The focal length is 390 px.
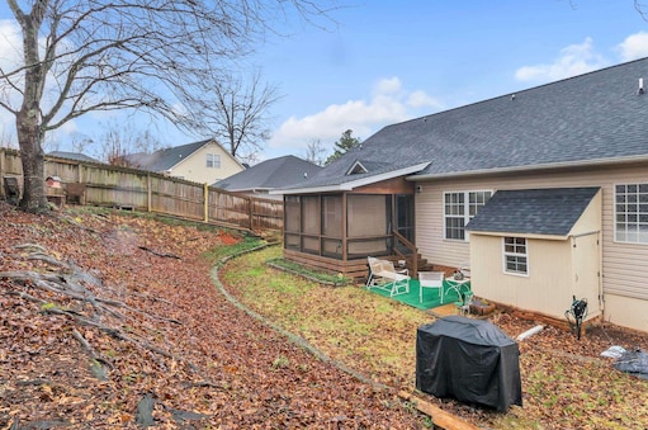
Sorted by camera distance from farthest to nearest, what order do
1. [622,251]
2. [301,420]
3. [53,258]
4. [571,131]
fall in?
1. [571,131]
2. [622,251]
3. [53,258]
4. [301,420]

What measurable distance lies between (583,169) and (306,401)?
320 inches

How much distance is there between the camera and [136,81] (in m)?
9.84

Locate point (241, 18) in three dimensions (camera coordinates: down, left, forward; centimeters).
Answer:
(-182, 76, 364)

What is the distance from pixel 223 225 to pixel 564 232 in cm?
1367

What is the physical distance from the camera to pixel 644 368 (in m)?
6.00

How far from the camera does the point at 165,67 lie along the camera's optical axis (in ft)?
26.0

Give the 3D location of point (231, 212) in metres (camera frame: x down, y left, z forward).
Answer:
(-0.14, 4.24, 18.49)

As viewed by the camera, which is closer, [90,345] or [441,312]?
[90,345]

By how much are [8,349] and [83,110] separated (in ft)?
30.8

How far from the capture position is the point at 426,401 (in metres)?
5.08

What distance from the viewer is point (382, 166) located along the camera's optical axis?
14.0 meters

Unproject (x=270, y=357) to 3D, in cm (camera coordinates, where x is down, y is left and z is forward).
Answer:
(204, 76, 583)

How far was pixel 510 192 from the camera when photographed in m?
10.0

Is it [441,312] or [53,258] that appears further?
[441,312]

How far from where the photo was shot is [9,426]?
2.50m

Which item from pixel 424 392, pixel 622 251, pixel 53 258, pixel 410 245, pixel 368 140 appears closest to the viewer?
pixel 424 392

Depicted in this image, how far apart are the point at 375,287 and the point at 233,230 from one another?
8.42 meters

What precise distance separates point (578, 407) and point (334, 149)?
44.6m

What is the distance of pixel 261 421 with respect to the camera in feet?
11.4

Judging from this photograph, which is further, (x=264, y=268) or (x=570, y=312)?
(x=264, y=268)

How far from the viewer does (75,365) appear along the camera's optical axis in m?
3.50

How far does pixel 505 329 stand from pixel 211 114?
315 inches
